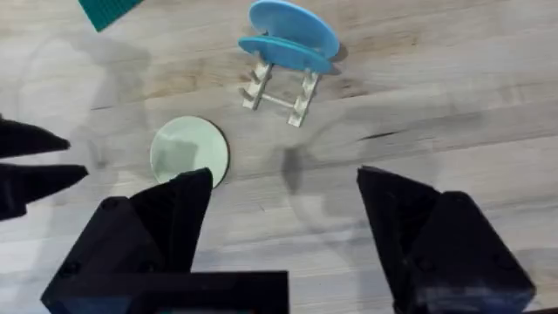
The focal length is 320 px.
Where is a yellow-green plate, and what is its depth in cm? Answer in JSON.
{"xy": [188, 150], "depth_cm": 45.7}
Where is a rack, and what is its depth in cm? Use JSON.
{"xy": [281, 87], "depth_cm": 44.7}
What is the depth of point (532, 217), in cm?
41.0
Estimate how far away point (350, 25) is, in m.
0.44
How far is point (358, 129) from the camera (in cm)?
43.5
